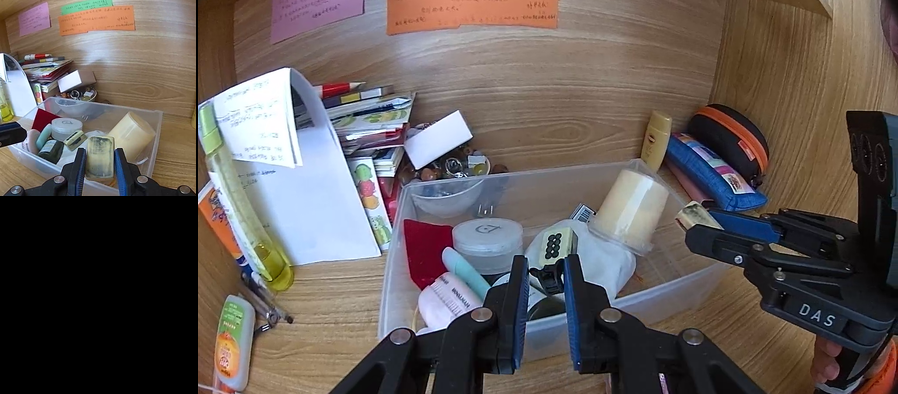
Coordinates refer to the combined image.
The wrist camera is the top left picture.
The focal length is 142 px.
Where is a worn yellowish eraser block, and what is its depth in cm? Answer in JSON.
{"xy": [100, 160], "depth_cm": 11.6}
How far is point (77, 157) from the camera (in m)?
0.105
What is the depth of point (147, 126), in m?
0.195
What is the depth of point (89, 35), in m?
0.320
